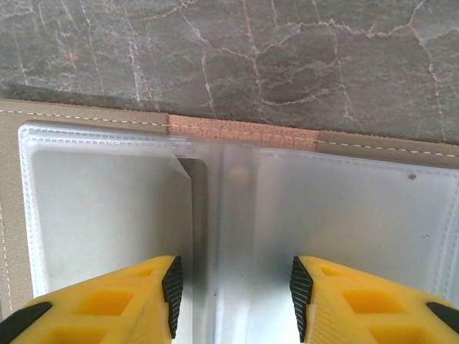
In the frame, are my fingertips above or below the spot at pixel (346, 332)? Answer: In the frame, the fingertips are above the spot at pixel (346, 332).
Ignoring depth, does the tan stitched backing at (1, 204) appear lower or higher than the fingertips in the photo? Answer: The tan stitched backing at (1, 204) is higher in the photo.
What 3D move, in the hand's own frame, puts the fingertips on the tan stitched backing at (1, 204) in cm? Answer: Move 7.8 centimeters left, 1.4 centimeters up and 1.3 centimeters forward.
